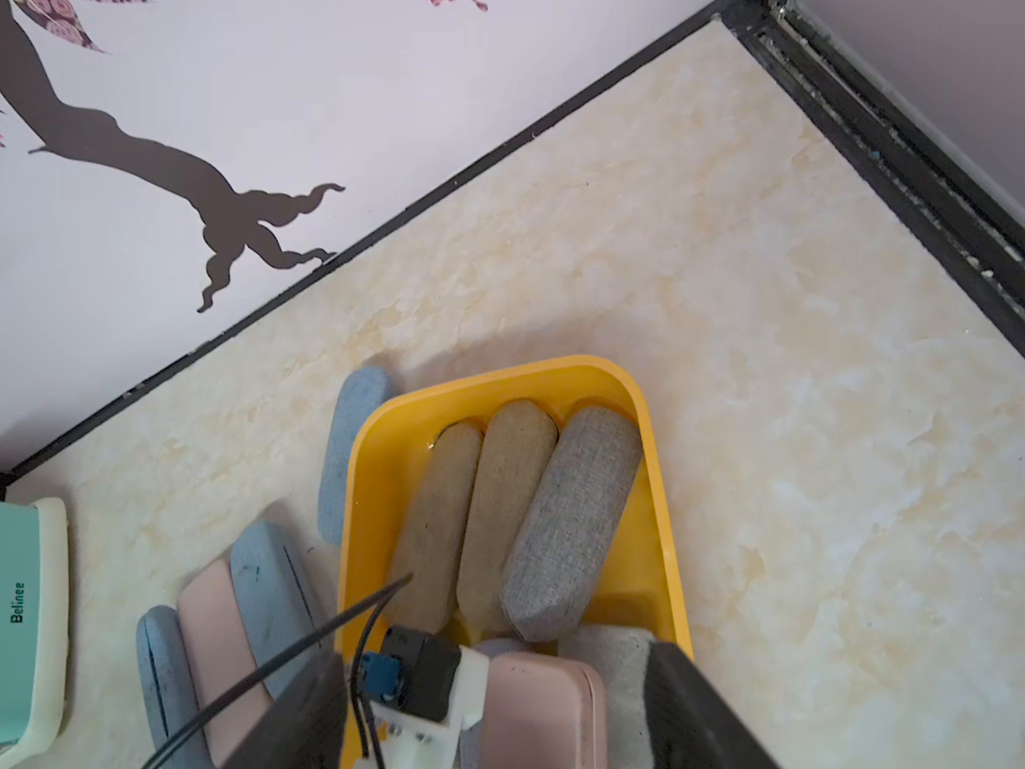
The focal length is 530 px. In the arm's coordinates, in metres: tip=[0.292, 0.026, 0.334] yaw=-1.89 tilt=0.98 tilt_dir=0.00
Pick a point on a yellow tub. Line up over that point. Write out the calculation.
Yellow tub: pixel (636, 597)
Going straight down, the gripper lands at: (702, 662)
Offset right in the image ≈ -0.039 m
Offset up in the image ≈ 0.039 m
Image right, in the arm's axes = (cos(yaw), sin(yaw)) = (cos(-1.89), sin(-1.89)) = (-0.314, -0.949)
Image up, in the arm's axes = (-sin(yaw), cos(yaw)) = (0.949, -0.314)
Move = offset right × image right + offset up × image up = -0.039 × (-0.314, -0.949) + 0.039 × (0.949, -0.314) = (0.049, 0.025) m
New position = tip + move = (0.292, 0.026) + (0.049, 0.025) = (0.341, 0.051) m
Distance to move = √(0.049² + 0.025²) = 0.055 m
Lined up before moving (within 0.02 m)? 0.055 ≥ 0.02, so no
